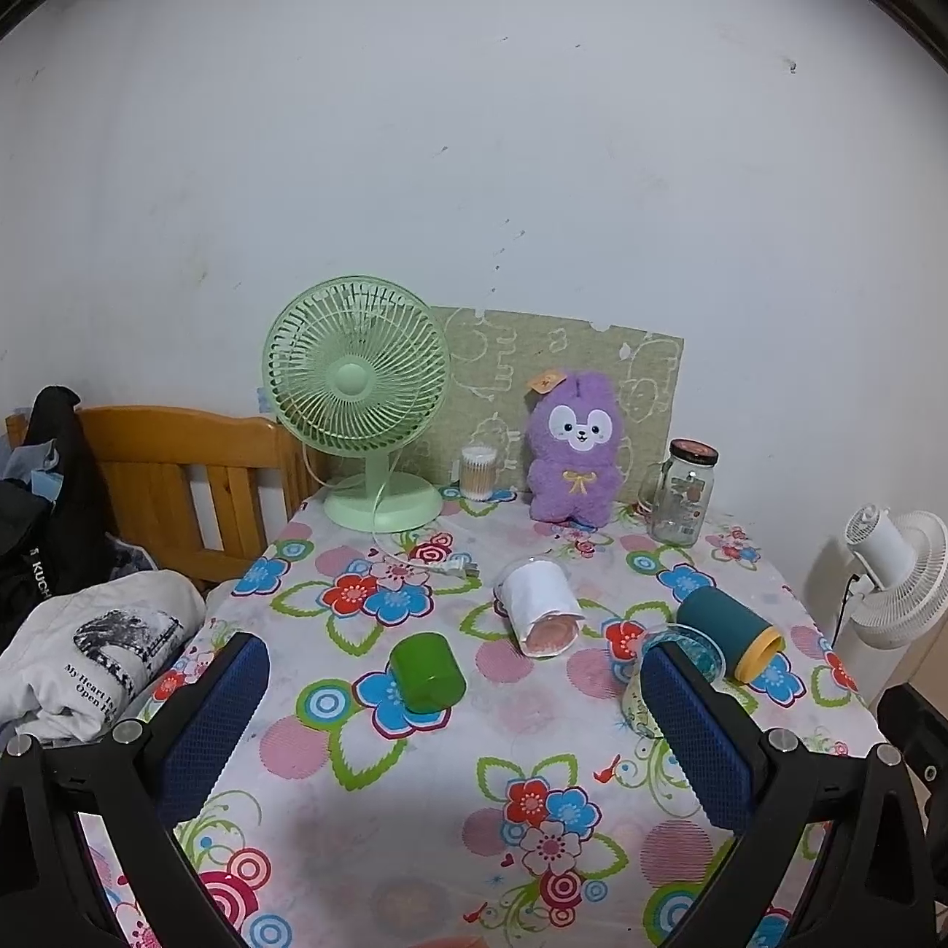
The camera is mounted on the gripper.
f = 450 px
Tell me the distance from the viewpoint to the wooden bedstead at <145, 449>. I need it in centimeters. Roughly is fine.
72 cm.

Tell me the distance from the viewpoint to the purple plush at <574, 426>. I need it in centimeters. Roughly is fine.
60 cm.

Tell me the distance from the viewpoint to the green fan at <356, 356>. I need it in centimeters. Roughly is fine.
45 cm.

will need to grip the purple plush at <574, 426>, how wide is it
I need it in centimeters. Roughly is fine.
12 cm.

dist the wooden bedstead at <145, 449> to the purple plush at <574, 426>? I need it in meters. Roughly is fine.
0.78 m.

